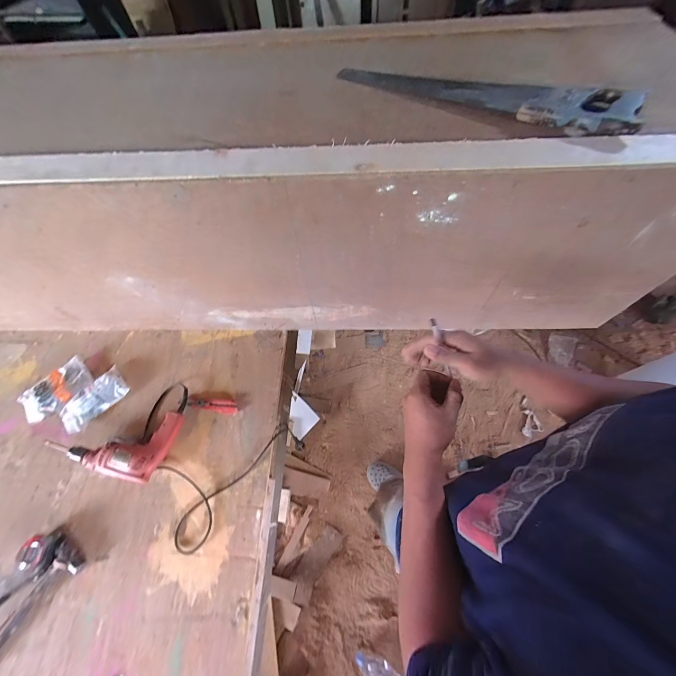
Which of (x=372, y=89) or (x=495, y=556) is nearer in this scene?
(x=495, y=556)

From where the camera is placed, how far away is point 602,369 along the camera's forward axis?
162.4cm

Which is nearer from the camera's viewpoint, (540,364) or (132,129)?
(540,364)

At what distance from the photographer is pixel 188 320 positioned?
2.845 ft

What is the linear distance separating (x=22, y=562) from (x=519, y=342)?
2.060m

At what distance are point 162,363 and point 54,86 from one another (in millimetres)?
675

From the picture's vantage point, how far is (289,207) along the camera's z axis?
0.512m

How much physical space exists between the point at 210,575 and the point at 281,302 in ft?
2.037

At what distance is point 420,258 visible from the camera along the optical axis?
0.606 meters

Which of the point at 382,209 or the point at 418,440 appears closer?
the point at 418,440

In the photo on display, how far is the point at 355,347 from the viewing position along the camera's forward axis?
174.9 centimetres

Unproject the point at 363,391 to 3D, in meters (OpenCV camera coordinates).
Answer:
(0.141, 0.292, 1.643)

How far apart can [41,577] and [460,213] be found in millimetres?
1103

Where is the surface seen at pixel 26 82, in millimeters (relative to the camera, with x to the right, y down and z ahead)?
(-691, -566, 662)

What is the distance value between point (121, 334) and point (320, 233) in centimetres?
76.6

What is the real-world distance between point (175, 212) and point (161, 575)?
0.736 meters

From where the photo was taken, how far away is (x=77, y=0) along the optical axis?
1721 mm

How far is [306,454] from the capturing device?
4.792 feet

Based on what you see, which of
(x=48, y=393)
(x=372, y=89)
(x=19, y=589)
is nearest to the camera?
(x=372, y=89)

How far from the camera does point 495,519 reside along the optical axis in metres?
0.289

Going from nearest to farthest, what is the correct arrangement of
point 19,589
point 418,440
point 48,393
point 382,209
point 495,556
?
1. point 495,556
2. point 418,440
3. point 382,209
4. point 19,589
5. point 48,393

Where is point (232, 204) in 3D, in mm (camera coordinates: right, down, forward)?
(-180, -229, 511)

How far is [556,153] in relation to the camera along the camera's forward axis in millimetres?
472
